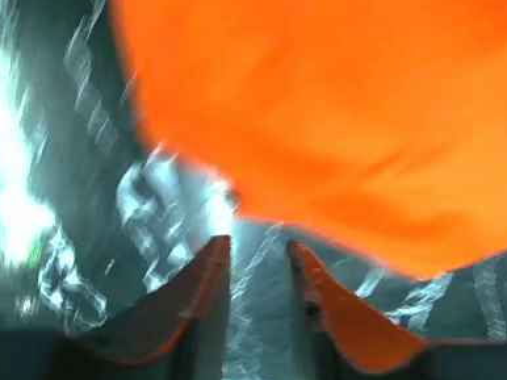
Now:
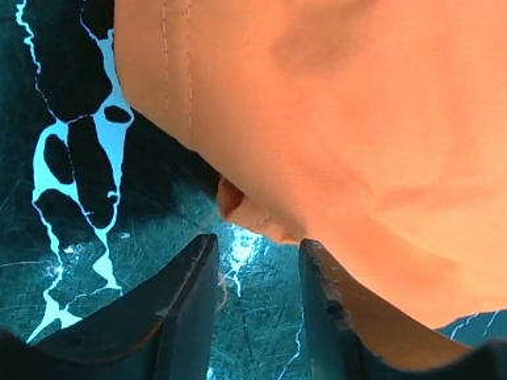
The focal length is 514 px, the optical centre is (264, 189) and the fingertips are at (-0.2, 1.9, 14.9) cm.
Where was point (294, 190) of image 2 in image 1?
[285, 187]
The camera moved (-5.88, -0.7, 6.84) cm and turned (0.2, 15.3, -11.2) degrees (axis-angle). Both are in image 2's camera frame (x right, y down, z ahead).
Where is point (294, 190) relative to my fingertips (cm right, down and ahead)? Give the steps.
Same point in image 1: (285, 187)
Lens distortion: small
Corrected for the turn = (285, 187) rotated by (-0.2, -15.3, 11.2) degrees = (146, 179)
Parallax in x = 146 − 294 = -148 px
Pixels from centre = 146 − 264 = -118 px
Depth = (focal length × move right − pixels from centre × move ahead) / parallax = (514 × (-5.88) − (-118) × 6.84) / (-148) = (-3022.32 − (-807.12)) / (-148) = -2215.2 / (-148) = 15.0 cm
Right of the camera = (x − centre x) × depth / focal length = (294 − 264) × 15.0 / 514 = 0.9 cm
Down from the camera = (y − centre y) × depth / focal length = (190 − 189) × 15.0 / 514 = 0.0 cm
Offset = (right, down, depth) − fingertips = (0.9, 0.0, 15.0) − (-0.2, 1.9, 14.9) = (1.1, -1.9, 0.1) cm
Between the fingers? maybe
